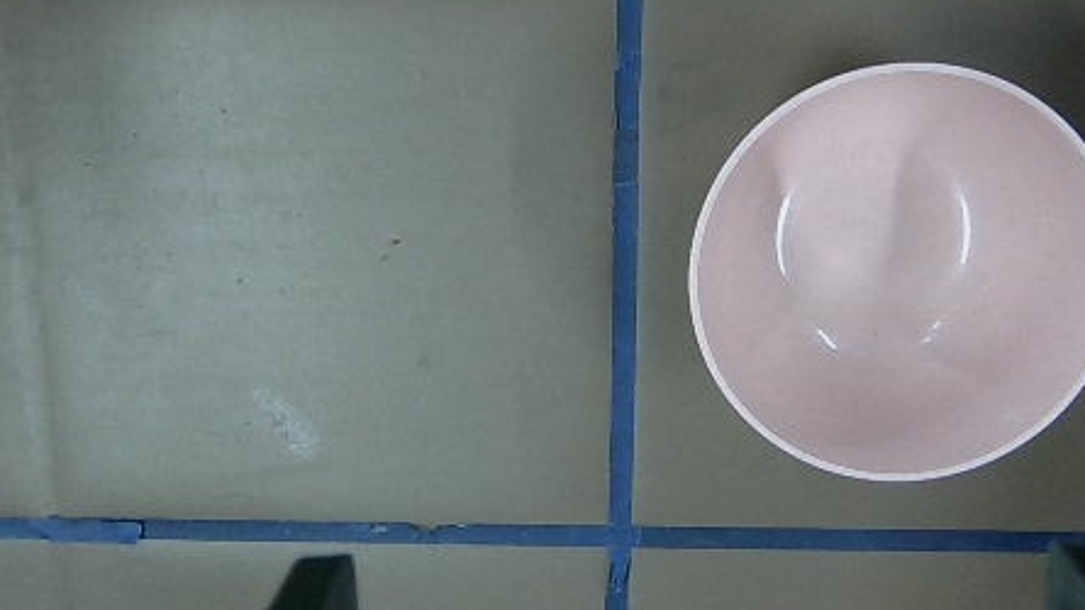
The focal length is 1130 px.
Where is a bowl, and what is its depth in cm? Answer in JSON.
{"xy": [910, 242], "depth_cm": 45.2}
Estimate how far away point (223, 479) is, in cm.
48.1
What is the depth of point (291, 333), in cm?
46.7
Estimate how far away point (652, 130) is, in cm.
45.0
